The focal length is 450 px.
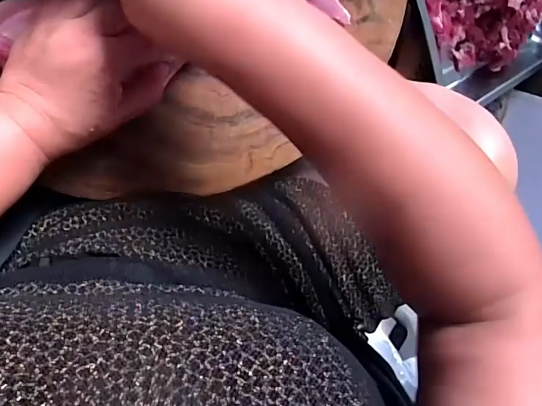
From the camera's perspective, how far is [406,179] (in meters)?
0.201

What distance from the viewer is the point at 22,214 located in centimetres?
30.4

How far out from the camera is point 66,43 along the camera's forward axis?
238 millimetres

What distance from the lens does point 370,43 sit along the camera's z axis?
39.5 centimetres

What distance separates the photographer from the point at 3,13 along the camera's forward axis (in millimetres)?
259

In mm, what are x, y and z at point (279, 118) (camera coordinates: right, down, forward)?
(5, -38, 209)

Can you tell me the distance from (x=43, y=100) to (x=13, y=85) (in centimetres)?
2.7

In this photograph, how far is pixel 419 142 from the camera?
206 millimetres

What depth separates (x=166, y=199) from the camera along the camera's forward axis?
0.360 metres

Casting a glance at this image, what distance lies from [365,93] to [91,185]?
0.229 meters

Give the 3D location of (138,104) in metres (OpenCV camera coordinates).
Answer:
(-0.087, -0.067, 0.292)

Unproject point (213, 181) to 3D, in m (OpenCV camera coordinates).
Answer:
(-0.048, -0.018, 0.373)

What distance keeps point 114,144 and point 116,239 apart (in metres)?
0.085

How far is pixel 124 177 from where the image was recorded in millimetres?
341

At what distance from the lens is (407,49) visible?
22.06 inches
